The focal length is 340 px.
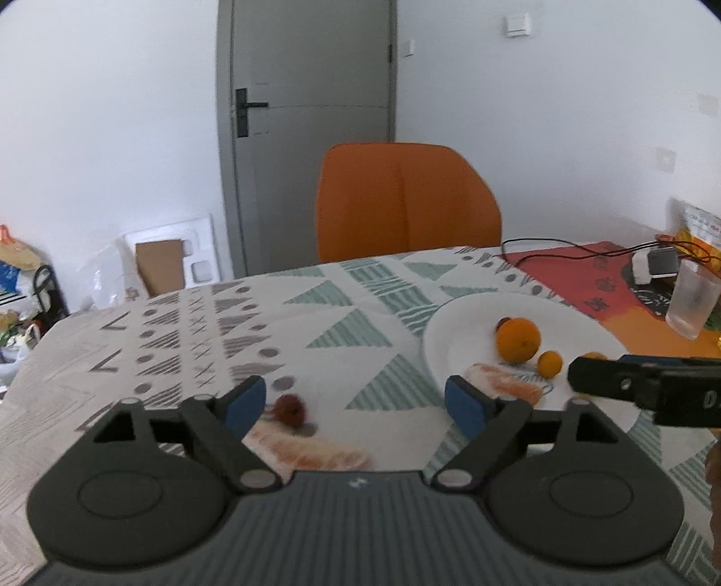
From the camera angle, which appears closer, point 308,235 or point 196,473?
point 196,473

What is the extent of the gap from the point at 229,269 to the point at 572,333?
1584mm

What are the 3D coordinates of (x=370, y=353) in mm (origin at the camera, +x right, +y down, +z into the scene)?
(11, 47, 303)

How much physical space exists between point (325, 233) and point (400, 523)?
0.606 meters

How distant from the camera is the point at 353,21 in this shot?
4.016 ft

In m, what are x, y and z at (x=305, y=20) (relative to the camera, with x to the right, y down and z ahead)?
(-0.244, -1.320, 1.150)

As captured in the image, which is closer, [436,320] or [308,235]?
[436,320]

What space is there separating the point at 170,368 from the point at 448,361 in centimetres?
24.9

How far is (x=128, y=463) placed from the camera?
5.5 cm

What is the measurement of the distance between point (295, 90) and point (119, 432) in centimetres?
161.9

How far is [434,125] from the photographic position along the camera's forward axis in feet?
4.241

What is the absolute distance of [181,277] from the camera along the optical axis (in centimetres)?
146.1

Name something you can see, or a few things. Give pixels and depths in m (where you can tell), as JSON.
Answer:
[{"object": "orange chair", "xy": [405, 203], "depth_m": 0.763}, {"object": "plastic cup", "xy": [691, 298]}, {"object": "small reddish fruit", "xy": [291, 409], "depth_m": 0.226}]

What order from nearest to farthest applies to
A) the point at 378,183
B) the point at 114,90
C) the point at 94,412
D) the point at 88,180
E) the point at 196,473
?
1. the point at 196,473
2. the point at 94,412
3. the point at 378,183
4. the point at 114,90
5. the point at 88,180

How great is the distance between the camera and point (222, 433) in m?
0.075

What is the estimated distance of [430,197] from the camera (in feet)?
2.520

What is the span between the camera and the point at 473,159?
3.735ft

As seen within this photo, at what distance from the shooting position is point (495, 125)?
38.66 inches
